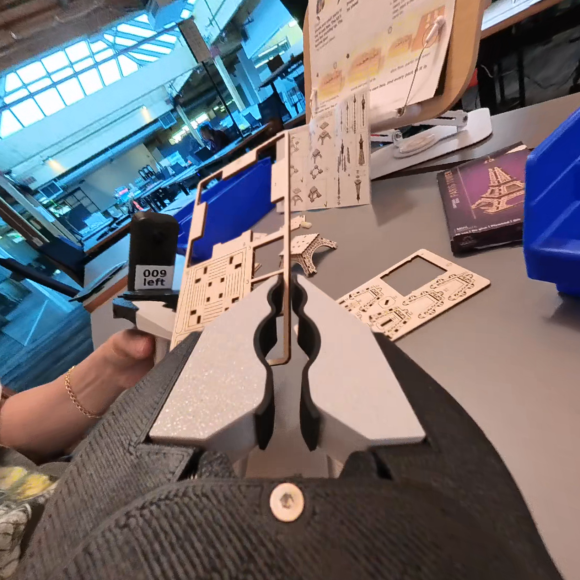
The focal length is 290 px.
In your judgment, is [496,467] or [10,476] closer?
[496,467]

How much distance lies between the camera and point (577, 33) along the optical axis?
3.995ft

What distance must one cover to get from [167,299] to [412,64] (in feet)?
1.40

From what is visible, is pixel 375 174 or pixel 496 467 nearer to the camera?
pixel 496 467

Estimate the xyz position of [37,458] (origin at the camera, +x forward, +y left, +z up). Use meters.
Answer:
(0.335, 0.307, -0.206)

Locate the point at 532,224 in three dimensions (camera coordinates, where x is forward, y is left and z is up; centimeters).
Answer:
(17.7, -14.7, 3.9)

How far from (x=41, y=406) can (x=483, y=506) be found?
1.451ft

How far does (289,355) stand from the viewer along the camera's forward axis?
138mm

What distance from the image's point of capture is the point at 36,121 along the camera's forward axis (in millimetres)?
4956

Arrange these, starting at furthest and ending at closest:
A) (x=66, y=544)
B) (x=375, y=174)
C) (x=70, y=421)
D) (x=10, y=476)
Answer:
1. (x=375, y=174)
2. (x=70, y=421)
3. (x=10, y=476)
4. (x=66, y=544)

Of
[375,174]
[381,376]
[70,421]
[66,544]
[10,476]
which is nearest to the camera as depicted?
[66,544]

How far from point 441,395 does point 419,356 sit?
0.16 metres

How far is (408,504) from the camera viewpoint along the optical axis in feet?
0.16

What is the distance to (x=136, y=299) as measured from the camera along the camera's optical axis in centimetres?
27.0

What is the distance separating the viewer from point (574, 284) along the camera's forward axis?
17.6 centimetres

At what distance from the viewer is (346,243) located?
0.41 metres

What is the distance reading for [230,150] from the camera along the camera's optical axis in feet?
11.06

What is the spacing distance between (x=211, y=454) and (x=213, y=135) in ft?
15.90

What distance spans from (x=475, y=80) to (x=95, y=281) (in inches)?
81.27

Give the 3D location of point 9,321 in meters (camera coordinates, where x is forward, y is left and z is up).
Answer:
(4.579, 4.553, -0.514)

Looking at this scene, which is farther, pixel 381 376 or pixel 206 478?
pixel 381 376

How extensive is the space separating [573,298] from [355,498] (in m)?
0.24

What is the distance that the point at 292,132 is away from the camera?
1.998ft
